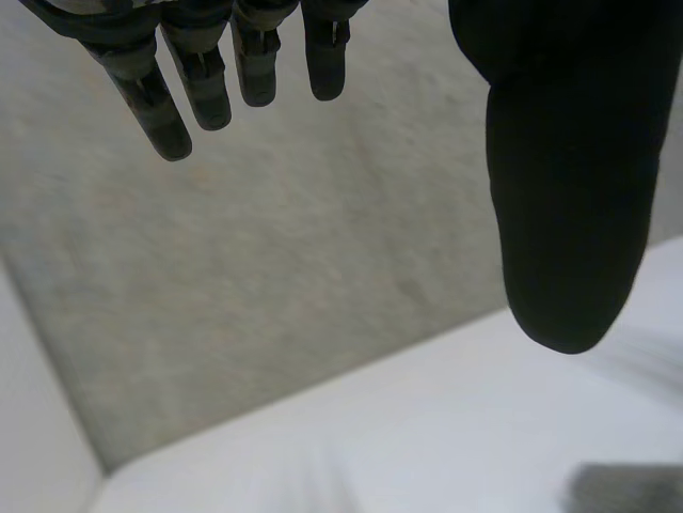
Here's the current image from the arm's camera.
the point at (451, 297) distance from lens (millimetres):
783
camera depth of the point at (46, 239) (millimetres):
650
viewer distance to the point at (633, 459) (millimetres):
401
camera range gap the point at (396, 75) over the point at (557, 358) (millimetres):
132
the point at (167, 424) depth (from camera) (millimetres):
713
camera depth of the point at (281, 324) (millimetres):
730
